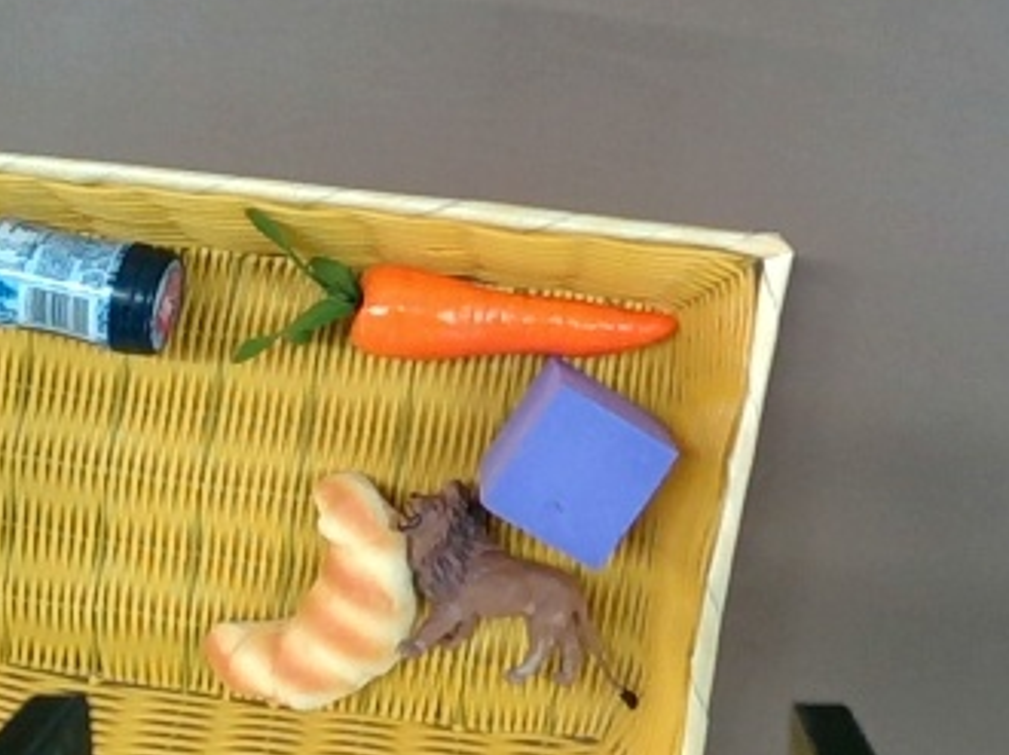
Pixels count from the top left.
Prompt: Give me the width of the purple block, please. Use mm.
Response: 67 millimeters

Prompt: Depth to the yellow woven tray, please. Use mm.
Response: 558 millimeters

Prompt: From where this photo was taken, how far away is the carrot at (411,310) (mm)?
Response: 509 millimeters

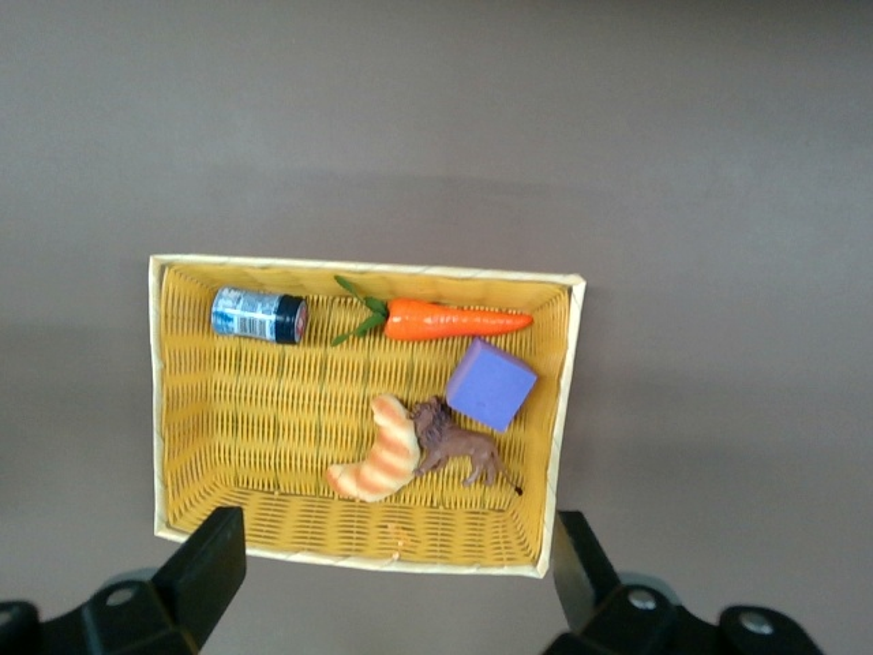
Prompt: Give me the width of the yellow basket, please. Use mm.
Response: 383 millimeters

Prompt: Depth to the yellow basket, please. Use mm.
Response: 553 millimeters

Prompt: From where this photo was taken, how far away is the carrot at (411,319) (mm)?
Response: 498 millimeters

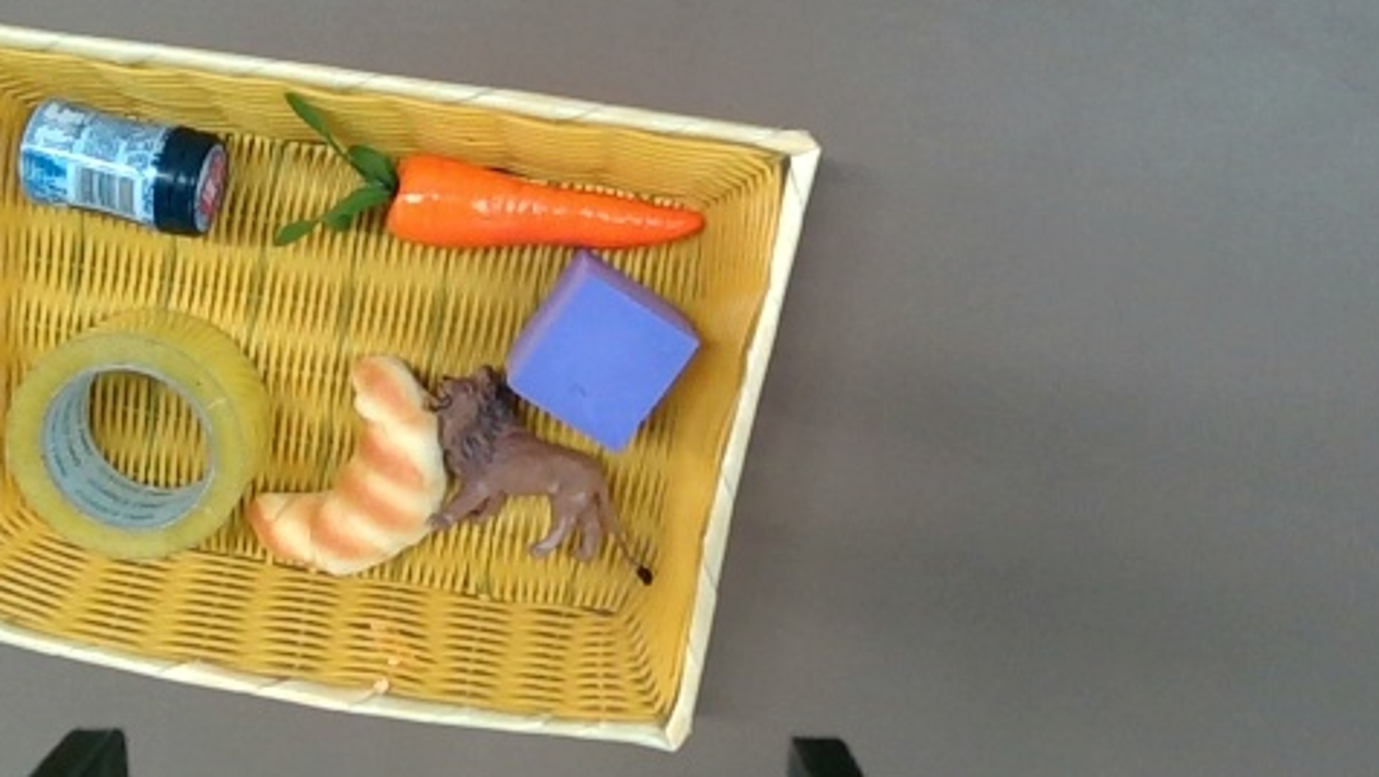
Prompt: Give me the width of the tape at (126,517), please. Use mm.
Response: 120 millimeters

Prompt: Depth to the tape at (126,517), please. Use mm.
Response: 535 millimeters

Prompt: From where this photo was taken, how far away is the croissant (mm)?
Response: 539 millimeters

